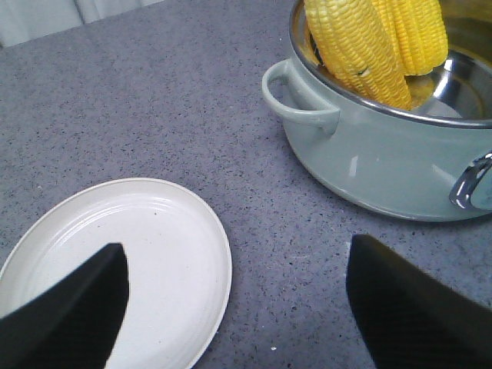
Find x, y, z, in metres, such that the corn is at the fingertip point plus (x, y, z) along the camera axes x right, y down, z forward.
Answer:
[0.078, -0.117, 0.139]
